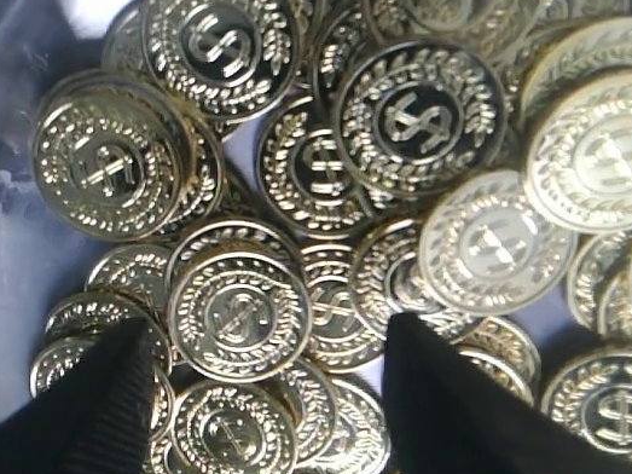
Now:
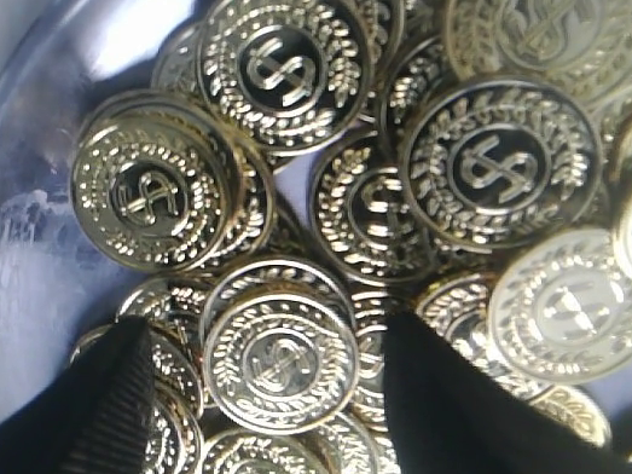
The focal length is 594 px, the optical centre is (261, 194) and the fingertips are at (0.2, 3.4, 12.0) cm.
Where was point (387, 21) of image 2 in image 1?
out of view
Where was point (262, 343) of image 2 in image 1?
[222, 299]
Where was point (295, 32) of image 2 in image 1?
[229, 7]
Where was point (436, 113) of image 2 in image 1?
[359, 75]
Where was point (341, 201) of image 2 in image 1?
[284, 163]
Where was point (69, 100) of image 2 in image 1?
[25, 84]
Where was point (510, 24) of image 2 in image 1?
out of view
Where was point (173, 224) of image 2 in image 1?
[131, 193]
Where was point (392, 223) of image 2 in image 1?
[331, 180]
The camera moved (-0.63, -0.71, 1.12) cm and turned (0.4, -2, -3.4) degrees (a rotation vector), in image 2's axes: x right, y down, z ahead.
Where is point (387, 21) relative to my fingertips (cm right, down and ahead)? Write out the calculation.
Match in image 1: out of view, so can't triangulate
Depth by eye ≈ 10.8 cm
Right of the camera = (x − centre x) × depth / focal length = (387 − 261) × 10.8 / 594 = 2.3 cm
Down from the camera = (y − centre y) × depth / focal length = (21 − 194) × 10.8 / 594 = -3.1 cm
Offset = (right, down, depth) − fingertips = (2.3, -3.1, 10.8) − (0.2, 3.4, 12.0) = (2.1, -6.5, -1.2) cm
Is that point where the fingertips would close? no
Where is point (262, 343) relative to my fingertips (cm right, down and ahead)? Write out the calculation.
Match in image 1: (222, 299)
Lens distortion: small
Without the rotation = (222, 299) rotated by (-0.4, 2, 3.4) degrees = (236, 301)
Parallax in y = 301 − 343 = -42 px
Pixels from centre = 301 − 194 = 107 px
Depth = (focal length × move down − pixels from centre × move ahead) / parallax = (594 × (-0.71) − 107 × 1.12) / (-42) = (-421.74 − 119.84) / (-42) = -541.58 / (-42) = 12.9 cm
Right of the camera = (x − centre x) × depth / focal length = (262 − 261) × 12.9 / 594 = 0.0 cm
Down from the camera = (y − centre y) × depth / focal length = (343 − 194) × 12.9 / 594 = 3.2 cm
Offset = (right, down, depth) − fingertips = (0.0, 3.2, 12.9) − (0.2, 3.4, 12.0) = (-0.2, -0.2, 0.9) cm
Is that point where the fingertips would close? maybe
